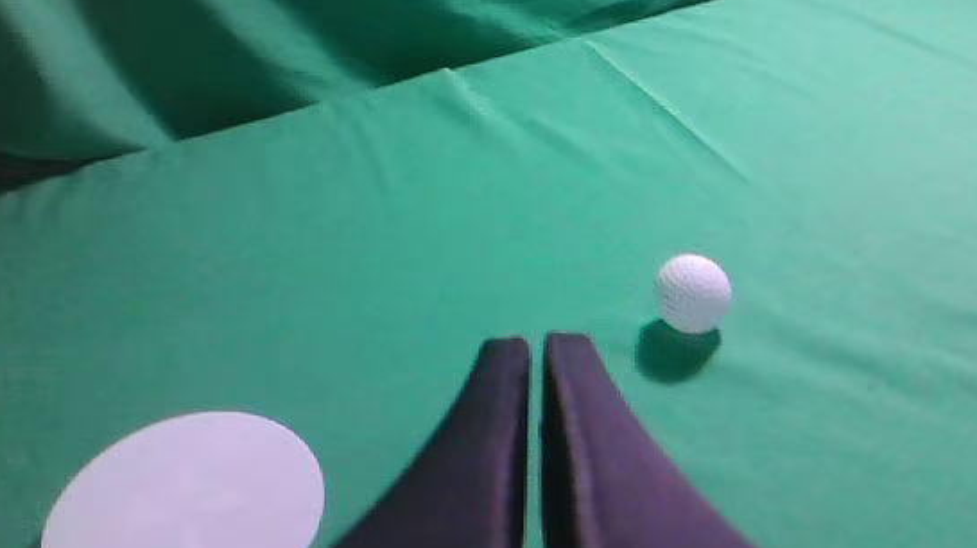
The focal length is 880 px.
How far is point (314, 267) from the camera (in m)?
0.555
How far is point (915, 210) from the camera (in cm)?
52.8
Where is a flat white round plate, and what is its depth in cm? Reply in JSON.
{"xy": [185, 516], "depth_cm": 39.1}
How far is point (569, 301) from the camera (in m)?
0.495
